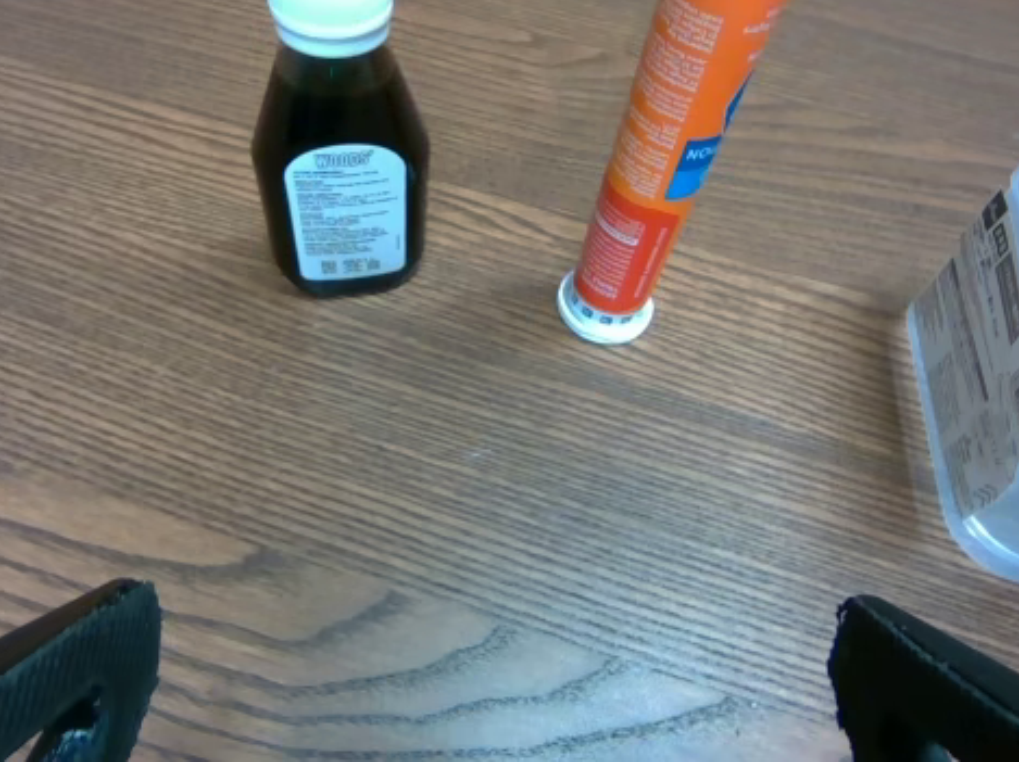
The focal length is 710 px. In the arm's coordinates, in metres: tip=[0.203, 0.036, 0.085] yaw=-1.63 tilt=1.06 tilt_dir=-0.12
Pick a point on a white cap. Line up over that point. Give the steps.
White cap: at (333, 14)
Going straight down, the gripper lands at: (442, 728)
Error right in the picture: about -0.039 m
Error up in the picture: about 0.138 m
Picture right, in the arm's axes = (cos(yaw), sin(yaw)) = (cos(-1.63), sin(-1.63)) = (-0.059, -0.998)
Picture up, in the arm's axes = (-sin(yaw), cos(yaw)) = (0.998, -0.059)
Move = error right * picture right + error up * picture up = -0.039 * (-0.059, -0.998) + 0.138 * (0.998, -0.059) = (0.140, 0.031) m
Target = tip + move = (0.203, 0.036) + (0.140, 0.031) = (0.343, 0.067) m
Distance to move = sqrt(0.140^2 + 0.031^2) = 0.143 m
Lined up already (within 0.02 m)? 0.143 >= 0.02, so no
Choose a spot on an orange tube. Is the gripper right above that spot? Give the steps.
Orange tube: at (715, 14)
Going straight down, the gripper lands at: (442, 728)
Error right in the picture: about 0.046 m
Error up in the picture: about 0.125 m
Picture right, in the arm's axes = (cos(yaw), sin(yaw)) = (cos(-1.63), sin(-1.63)) = (-0.059, -0.998)
Picture up, in the arm's axes = (-sin(yaw), cos(yaw)) = (0.998, -0.059)
Move = error right * picture right + error up * picture up = 0.046 * (-0.059, -0.998) + 0.125 * (0.998, -0.059) = (0.122, -0.053) m
Target = tip + move = (0.203, 0.036) + (0.122, -0.053) = (0.325, -0.017) m
Distance to move = sqrt(0.122^2 + (-0.053)^2) = 0.133 m
Lined up (within 0.02 m)? 0.133 >= 0.02, so no
